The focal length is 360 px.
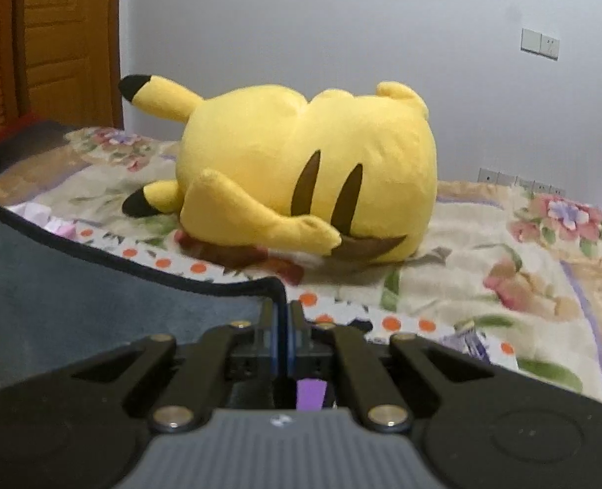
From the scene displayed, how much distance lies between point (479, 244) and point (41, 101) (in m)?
1.702

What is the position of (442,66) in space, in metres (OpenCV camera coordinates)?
(0.568, -0.688, 1.243)

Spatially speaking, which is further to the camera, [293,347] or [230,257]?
[230,257]

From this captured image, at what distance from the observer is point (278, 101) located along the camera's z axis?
48.6 centimetres

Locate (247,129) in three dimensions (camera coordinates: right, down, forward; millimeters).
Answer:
(-70, -152, 466)

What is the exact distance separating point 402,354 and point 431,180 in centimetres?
39.6

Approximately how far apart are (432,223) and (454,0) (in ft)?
3.551

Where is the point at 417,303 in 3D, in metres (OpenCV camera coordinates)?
(0.147, 0.075, 0.446)

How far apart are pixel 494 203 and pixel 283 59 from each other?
113.0 cm

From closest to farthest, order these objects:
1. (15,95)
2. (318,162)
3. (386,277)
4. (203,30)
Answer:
(318,162)
(386,277)
(15,95)
(203,30)

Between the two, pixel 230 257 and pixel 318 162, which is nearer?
pixel 318 162

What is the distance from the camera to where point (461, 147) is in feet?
4.503

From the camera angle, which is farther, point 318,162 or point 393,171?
point 318,162

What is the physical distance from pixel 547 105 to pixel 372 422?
1.593m

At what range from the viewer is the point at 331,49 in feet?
4.402

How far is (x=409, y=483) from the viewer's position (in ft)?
0.138

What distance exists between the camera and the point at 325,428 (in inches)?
2.19

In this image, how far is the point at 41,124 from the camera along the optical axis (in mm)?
749

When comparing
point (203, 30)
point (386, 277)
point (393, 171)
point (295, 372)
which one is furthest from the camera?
point (203, 30)

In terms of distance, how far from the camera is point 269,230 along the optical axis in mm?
433

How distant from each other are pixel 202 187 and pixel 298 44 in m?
1.238

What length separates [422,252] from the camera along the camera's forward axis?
1.740ft

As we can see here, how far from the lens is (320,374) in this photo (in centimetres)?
9.4
